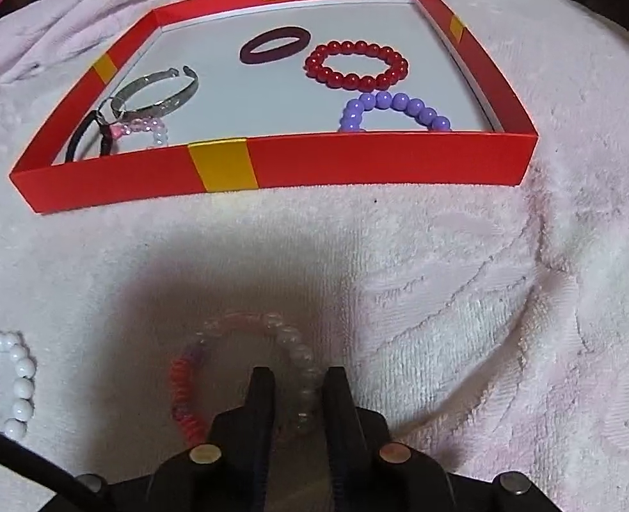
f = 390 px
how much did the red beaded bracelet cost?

can't tell from a photo

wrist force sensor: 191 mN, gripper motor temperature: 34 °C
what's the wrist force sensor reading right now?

191 mN

How far into the scene is point <596, 446>, counting from the camera?

around 9.7 cm

What's the range from the camera to the red box at <351, 163>?

around 16.2 cm

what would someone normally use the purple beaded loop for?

wearing on the wrist as jewelry

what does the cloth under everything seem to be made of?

fuzzy, towel-like fabric

